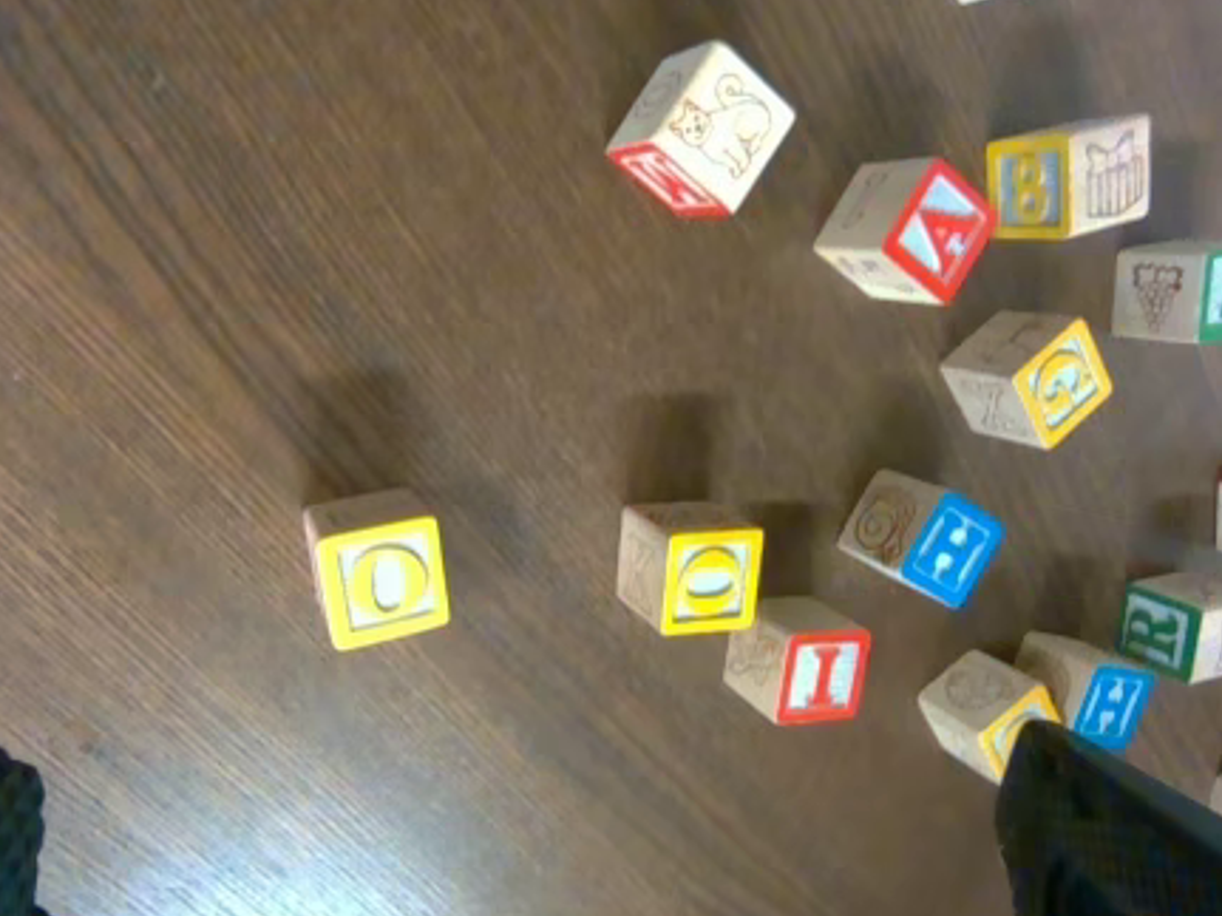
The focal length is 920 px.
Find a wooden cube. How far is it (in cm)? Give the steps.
Pixel: (707, 120)
Edge pixels: (658, 198), (746, 66)
Span in pixels = √((746 - 658)² + (198 - 66)²) = 159 px
Physical span ≈ 3.9 cm
Distance from the camera = focal length × physical span / span in pixels = 920 × 3.9 / 159 = 22.6 cm
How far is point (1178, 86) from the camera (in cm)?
31.1
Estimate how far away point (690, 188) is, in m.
0.24
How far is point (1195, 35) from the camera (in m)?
0.31
